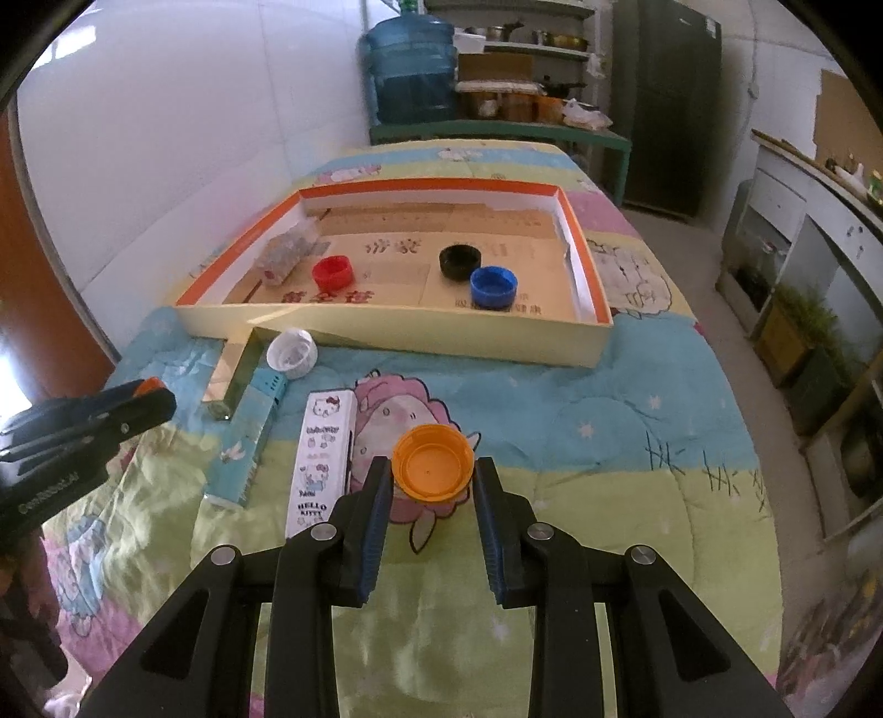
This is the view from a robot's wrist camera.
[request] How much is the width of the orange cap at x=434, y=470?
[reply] Around 1.1in
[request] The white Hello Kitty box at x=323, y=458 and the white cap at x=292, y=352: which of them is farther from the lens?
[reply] The white cap
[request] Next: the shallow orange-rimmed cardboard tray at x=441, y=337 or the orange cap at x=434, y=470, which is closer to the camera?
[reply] The orange cap
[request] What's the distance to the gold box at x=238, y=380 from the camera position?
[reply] Around 6.9in
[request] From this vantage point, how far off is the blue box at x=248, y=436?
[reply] Around 6.1in
